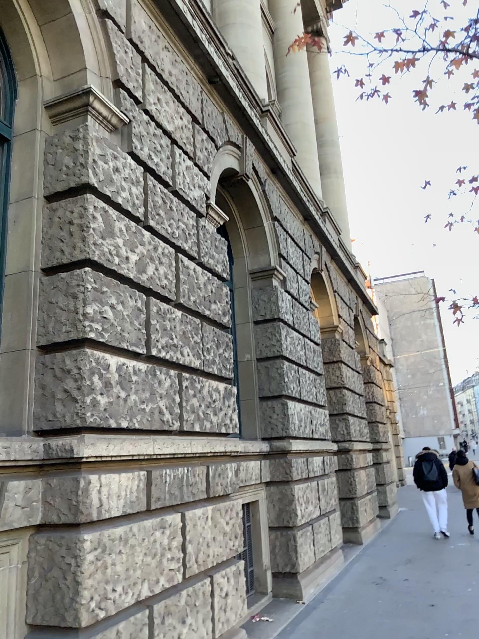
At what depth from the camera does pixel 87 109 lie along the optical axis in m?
3.60

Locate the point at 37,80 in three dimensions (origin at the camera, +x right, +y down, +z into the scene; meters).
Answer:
(-1.41, -1.64, 3.73)

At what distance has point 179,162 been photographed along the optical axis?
15.4 ft

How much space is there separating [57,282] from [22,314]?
30 centimetres

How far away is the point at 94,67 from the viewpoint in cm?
370

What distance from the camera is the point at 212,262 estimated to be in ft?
16.3

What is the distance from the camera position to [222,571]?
425cm

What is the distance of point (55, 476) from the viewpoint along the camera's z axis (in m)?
2.96

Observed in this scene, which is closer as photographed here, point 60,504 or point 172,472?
point 60,504

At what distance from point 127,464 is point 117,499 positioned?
0.69 ft

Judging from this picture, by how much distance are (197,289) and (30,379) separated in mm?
1796

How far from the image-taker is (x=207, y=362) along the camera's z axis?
4.55m

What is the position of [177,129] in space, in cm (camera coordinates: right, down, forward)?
(-55, -165, 477)

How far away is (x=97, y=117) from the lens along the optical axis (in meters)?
3.57

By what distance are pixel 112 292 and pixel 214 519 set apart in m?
2.10

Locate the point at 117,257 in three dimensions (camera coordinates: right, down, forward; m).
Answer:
(-0.81, -0.37, 3.54)

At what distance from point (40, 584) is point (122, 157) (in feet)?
8.99

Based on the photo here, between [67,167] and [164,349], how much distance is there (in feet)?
4.67

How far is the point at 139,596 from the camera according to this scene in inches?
125
